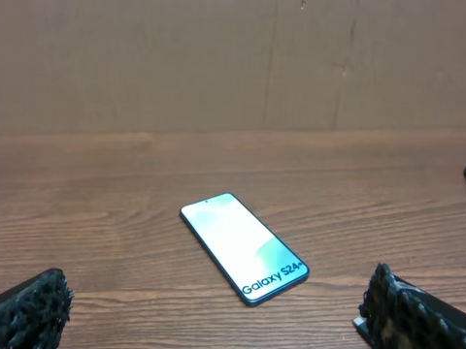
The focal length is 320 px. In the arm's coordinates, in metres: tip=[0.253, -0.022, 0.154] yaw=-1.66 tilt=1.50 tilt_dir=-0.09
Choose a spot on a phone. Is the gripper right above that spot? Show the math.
Phone: at (262, 268)
Spot straight below the gripper: below the image
Gap right in the image ~ 0.045 m
Gap up in the image ~ 0.156 m
Image right, in the arm's axes = (cos(yaw), sin(yaw)) = (cos(-1.66), sin(-1.66)) = (-0.089, -0.996)
Image up, in the arm's axes = (-sin(yaw), cos(yaw)) = (0.996, -0.089)
Move = gap right * image right + gap up * image up = 0.045 * (-0.089, -0.996) + 0.156 * (0.996, -0.089) = (0.151, -0.059) m
Target = tip + move = (0.253, -0.022) + (0.151, -0.059) = (0.404, -0.081) m
Distance to move = sqrt(0.151**2 + (-0.059)**2) = 0.162 m
Lined up (within 0.02 m)? 0.162 >= 0.02, so no
